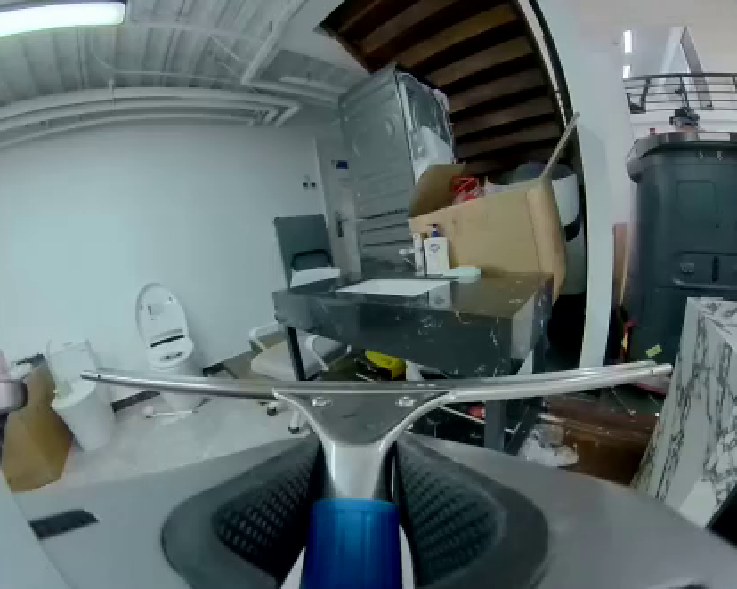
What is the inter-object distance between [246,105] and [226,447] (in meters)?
3.165

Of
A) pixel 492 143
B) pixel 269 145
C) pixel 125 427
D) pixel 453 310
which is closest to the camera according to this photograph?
pixel 453 310

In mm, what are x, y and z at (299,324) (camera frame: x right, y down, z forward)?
(-289, 128, 1110)

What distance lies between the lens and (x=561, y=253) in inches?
41.01

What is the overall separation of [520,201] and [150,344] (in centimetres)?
283.9

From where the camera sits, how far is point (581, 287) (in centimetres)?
160.3

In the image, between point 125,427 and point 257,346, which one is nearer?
point 125,427

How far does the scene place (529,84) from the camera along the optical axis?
5.628 feet

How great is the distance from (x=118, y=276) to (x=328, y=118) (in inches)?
131.07

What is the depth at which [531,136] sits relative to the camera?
2.208 m

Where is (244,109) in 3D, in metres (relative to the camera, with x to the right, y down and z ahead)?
(-1.368, -2.100, 2.530)

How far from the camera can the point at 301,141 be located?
322.3cm

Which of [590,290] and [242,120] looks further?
[242,120]

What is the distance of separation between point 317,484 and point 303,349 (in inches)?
55.89

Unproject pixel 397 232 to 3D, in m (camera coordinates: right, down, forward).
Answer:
(0.178, -0.376, 1.605)

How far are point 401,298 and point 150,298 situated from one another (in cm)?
246.8

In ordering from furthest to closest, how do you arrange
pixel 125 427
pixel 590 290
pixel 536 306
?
pixel 125 427 > pixel 590 290 > pixel 536 306

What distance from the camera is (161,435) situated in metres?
1.550

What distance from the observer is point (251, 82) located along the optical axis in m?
2.030

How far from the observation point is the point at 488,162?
2702 mm

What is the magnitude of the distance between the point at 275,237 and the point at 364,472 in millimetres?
3199

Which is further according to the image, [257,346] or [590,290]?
[257,346]

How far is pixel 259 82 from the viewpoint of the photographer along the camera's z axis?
2.090 m
